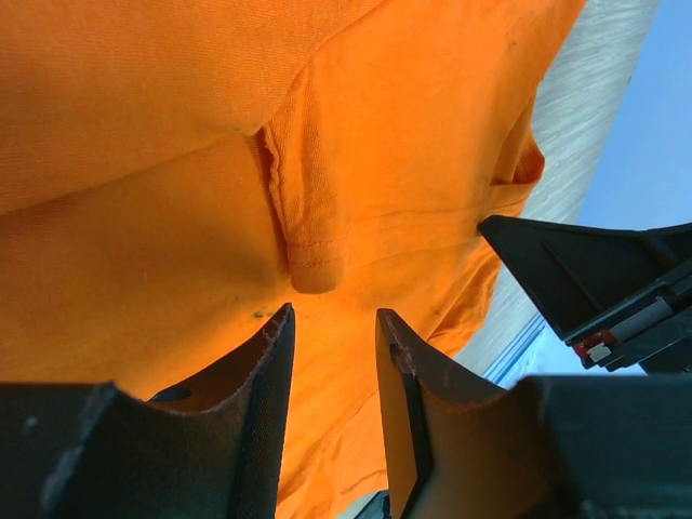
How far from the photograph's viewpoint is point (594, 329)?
21.1 cm

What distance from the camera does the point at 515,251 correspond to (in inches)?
9.41

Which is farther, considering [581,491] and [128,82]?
[128,82]

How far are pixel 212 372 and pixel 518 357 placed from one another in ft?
1.970

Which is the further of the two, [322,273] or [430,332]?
[430,332]

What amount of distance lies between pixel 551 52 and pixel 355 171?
0.145 metres

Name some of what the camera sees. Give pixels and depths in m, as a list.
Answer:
- small folded hem [314, 260]: 0.153 m

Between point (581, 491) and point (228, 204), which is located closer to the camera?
point (581, 491)

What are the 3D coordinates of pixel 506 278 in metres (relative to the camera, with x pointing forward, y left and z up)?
(0.396, -0.149, -0.015)

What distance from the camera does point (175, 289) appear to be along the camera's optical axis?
124 millimetres

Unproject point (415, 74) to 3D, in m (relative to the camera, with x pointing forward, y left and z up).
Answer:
(0.164, -0.027, 0.073)

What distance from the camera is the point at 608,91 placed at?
38.8cm

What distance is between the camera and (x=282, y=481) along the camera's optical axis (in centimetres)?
22.8

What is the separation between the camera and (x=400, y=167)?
0.603 ft

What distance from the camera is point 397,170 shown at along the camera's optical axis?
0.601ft

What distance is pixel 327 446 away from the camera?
249 mm

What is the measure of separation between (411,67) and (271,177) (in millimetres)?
72

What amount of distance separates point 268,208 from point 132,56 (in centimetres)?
6.0
